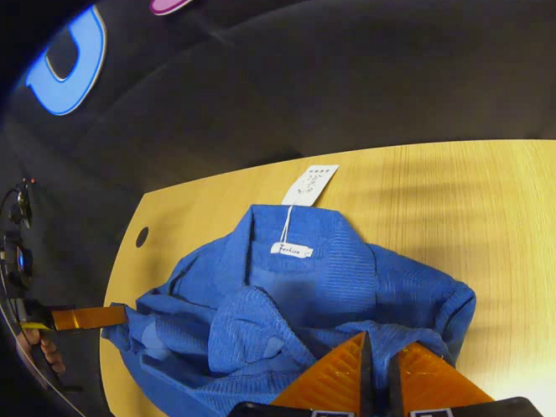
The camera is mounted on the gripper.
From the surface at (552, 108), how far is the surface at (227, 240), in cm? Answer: About 45.2 cm.
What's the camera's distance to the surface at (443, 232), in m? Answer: About 0.222 m.
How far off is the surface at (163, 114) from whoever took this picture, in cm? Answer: About 36.7 cm.
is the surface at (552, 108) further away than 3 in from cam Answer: Yes.
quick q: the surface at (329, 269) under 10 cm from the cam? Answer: No.
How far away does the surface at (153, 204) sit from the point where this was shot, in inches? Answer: About 24.7 in.
